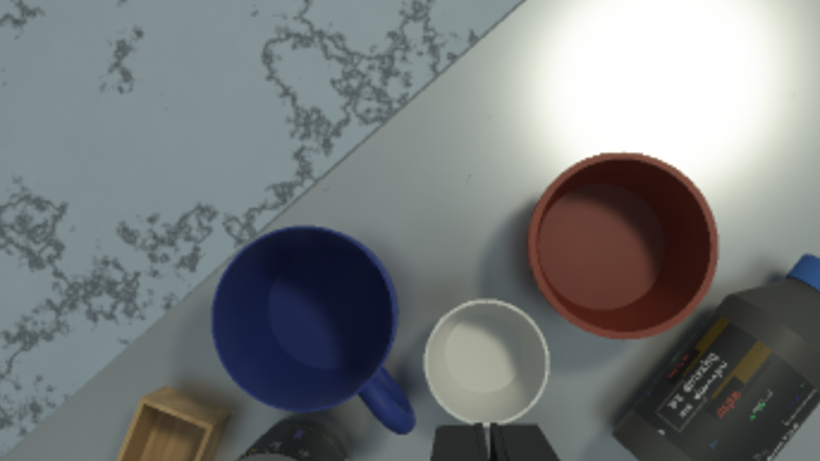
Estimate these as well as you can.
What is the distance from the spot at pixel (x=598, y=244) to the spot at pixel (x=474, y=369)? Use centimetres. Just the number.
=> 8.7
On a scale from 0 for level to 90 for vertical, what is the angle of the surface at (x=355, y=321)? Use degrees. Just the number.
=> 0
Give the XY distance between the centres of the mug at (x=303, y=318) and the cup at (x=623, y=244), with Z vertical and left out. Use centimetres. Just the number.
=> 13.9
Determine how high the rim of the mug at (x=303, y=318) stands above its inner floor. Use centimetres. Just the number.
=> 7.4
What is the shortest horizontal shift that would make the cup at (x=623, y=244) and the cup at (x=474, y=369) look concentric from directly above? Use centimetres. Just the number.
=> 7.9
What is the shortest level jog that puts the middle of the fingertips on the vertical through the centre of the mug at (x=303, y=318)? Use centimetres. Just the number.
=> 6.6
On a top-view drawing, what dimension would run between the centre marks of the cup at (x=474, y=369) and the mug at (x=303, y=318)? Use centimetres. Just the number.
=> 8.0
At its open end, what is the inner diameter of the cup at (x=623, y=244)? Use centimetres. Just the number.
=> 7.5
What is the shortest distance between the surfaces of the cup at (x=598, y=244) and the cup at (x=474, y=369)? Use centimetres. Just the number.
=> 1.1
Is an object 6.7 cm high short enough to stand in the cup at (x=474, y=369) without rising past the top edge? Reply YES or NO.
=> NO
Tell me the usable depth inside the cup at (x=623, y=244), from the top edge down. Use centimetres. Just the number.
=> 5.3
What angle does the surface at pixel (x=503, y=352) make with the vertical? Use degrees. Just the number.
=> 90
